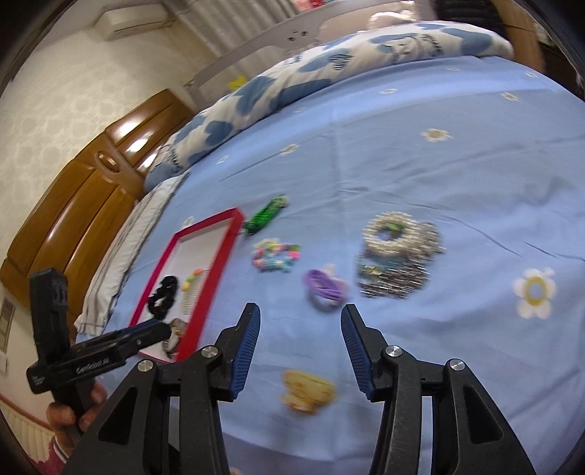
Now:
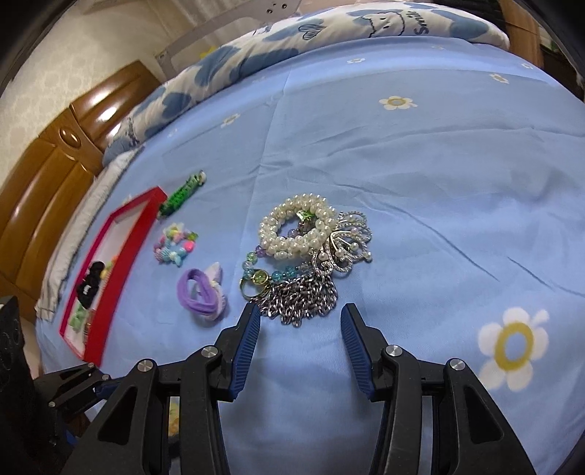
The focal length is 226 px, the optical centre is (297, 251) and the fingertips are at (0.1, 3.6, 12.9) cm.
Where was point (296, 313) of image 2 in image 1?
[403, 290]
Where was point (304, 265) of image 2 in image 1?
[401, 259]
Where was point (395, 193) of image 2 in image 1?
[449, 208]
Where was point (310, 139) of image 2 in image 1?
[376, 169]
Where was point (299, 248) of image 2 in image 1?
[402, 247]
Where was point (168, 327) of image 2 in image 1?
[287, 320]
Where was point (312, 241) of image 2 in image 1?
[410, 242]
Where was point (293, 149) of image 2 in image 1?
[365, 177]
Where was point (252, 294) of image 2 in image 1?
[366, 282]
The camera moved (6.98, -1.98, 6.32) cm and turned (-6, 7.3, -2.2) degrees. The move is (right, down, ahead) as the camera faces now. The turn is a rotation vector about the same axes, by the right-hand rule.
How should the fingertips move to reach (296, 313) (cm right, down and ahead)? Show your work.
Same point in image 1: (403, 290)
Lens distortion: too large to triangulate
Depth ≈ 13.1 cm
Right of the camera = (x − centre x) × depth / focal length = (296 − 297) × 13.1 / 226 = -0.1 cm
Down from the camera = (y − centre y) × depth / focal length = (313 − 251) × 13.1 / 226 = 3.6 cm
Offset = (right, down, depth) − fingertips = (-0.1, 3.6, 13.1) − (0.1, 3.6, 12.9) = (-0.2, 0.0, 0.2) cm
Between the fingers? yes
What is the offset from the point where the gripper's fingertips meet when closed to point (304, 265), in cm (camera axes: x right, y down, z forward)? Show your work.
Same point in image 1: (401, 259)
Lens distortion: too large to triangulate
Depth ≈ 14.6 cm
Right of the camera = (x − centre x) × depth / focal length = (304 − 297) × 14.6 / 226 = 0.5 cm
Down from the camera = (y − centre y) × depth / focal length = (265 − 251) × 14.6 / 226 = 0.9 cm
Offset = (right, down, depth) − fingertips = (0.5, 0.9, 14.6) − (0.1, 3.6, 12.9) = (0.4, -2.7, 1.7) cm
Between the fingers? no
